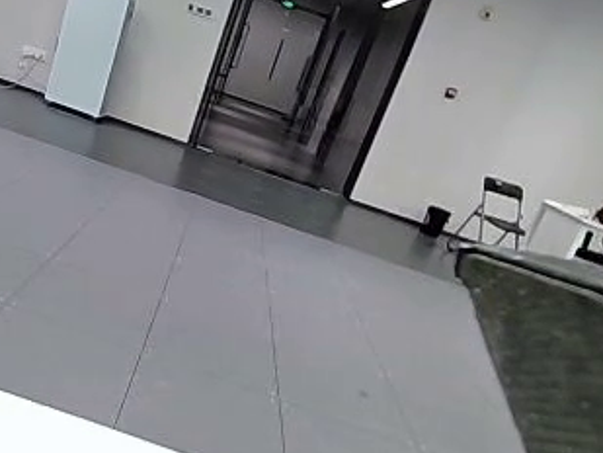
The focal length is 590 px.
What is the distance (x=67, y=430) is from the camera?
1.250 ft

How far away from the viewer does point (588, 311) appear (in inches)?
2.83

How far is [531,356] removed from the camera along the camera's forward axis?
82mm

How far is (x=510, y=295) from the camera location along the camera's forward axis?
0.087 m

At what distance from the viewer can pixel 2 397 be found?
38.1 centimetres

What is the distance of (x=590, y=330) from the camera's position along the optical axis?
72 mm

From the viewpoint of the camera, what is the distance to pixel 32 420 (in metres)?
0.374

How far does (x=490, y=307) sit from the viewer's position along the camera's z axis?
0.302ft

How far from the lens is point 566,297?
0.247 feet
